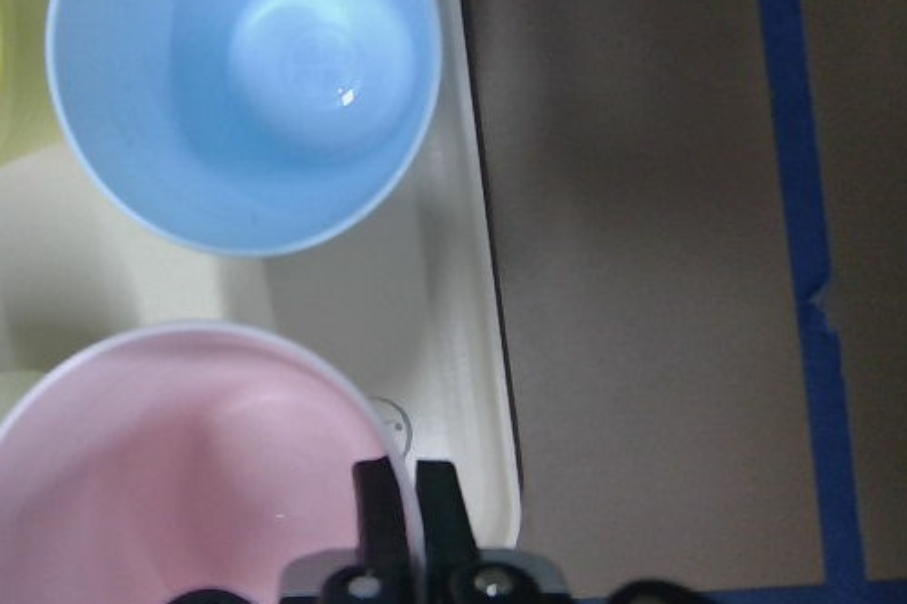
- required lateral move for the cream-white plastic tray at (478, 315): Right
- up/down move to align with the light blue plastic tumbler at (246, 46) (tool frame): Up 94 millimetres
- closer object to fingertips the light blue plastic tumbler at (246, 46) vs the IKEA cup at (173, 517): The IKEA cup
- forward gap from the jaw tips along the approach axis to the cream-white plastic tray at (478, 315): 81 millimetres
